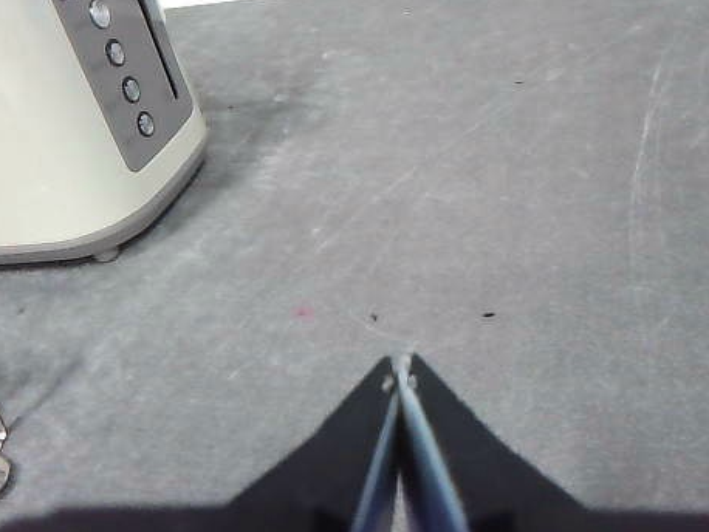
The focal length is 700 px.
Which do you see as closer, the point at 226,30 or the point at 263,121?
the point at 263,121

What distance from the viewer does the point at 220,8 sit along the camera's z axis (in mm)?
774

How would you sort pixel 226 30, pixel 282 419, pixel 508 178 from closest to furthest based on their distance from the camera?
pixel 282 419
pixel 508 178
pixel 226 30

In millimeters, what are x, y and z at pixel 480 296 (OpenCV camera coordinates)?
(58, 14, 317)

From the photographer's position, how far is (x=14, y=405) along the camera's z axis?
325 mm

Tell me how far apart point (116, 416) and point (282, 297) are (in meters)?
0.090

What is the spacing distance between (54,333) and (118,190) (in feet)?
0.261

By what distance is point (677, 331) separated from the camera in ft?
0.906

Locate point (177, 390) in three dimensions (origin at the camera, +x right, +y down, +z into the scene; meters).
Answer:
(-0.076, 0.054, 0.311)

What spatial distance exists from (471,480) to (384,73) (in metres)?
0.493

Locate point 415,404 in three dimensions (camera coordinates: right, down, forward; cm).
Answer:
(0.9, 2.1, 10.7)

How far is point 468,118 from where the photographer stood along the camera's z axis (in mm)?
457

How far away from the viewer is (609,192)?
1.180 ft

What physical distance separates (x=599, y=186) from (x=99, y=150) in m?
0.262

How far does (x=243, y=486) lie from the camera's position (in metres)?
0.263

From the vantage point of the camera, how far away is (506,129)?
1.428 feet

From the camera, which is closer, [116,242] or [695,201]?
[695,201]

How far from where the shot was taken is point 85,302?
376mm

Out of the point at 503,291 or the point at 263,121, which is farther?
the point at 263,121

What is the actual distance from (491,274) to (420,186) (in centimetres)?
9.5

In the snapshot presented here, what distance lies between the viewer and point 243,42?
26.16 inches

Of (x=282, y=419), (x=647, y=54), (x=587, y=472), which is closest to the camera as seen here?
(x=587, y=472)

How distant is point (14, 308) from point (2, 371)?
0.050 m
